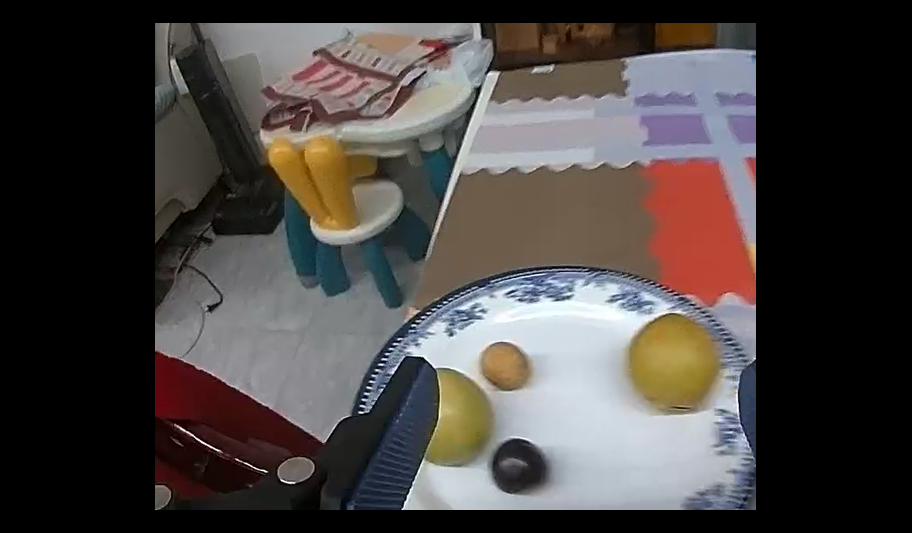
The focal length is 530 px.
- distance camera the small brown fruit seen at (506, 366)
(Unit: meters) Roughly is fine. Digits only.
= 0.28
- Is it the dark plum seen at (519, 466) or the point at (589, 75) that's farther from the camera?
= point at (589, 75)
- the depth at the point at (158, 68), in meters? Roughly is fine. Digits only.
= 1.68
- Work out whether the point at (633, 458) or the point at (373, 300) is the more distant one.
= point at (373, 300)
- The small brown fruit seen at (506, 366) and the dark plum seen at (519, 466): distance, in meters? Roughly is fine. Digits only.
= 0.06
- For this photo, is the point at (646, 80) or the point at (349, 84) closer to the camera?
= point at (646, 80)
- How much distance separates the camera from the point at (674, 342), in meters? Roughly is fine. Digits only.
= 0.24
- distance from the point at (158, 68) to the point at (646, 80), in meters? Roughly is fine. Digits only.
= 1.84
